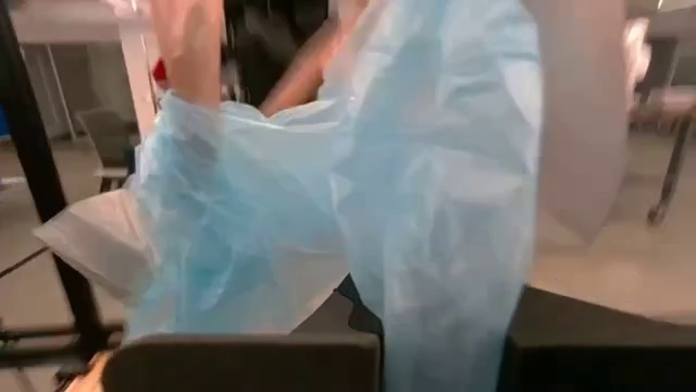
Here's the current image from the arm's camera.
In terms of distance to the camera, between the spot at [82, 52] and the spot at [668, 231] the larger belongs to the spot at [82, 52].
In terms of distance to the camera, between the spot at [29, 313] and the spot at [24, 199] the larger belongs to the spot at [24, 199].
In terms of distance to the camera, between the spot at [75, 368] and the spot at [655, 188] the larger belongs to the spot at [655, 188].
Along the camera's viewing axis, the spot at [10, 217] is 3.30 metres out.
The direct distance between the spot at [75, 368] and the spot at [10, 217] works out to 3.77 metres.
